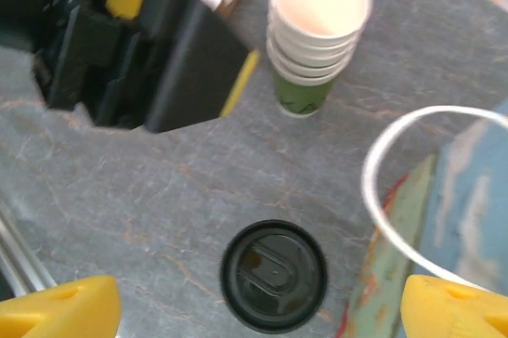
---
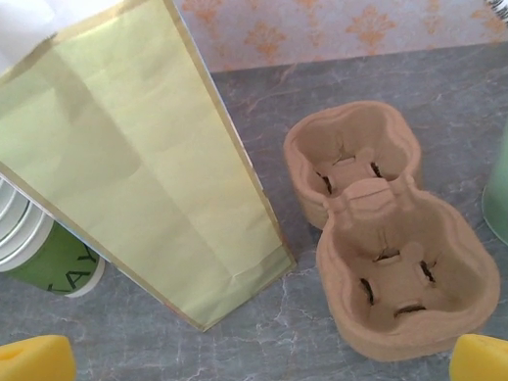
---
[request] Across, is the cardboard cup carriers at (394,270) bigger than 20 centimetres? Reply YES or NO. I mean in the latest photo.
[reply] NO
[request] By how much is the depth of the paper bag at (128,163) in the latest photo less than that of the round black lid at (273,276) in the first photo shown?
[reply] 8.2 centimetres
